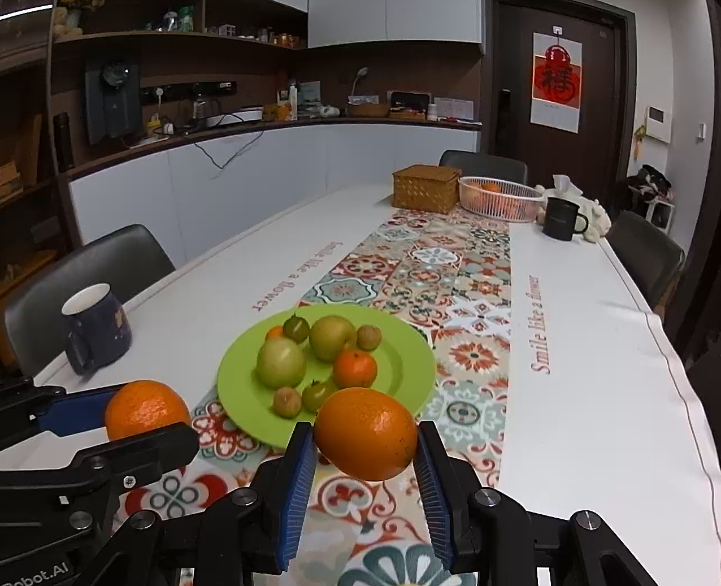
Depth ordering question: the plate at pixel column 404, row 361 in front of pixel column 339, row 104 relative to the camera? yes
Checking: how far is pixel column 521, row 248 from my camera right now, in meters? Approximately 0.691 m.
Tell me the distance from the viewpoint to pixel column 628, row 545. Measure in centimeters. About 15.8 cm.
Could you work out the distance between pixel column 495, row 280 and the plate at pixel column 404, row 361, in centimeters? roughly 28.6 cm
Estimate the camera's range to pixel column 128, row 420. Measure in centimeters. The depth is 10.9 cm.
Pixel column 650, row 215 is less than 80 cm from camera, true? no
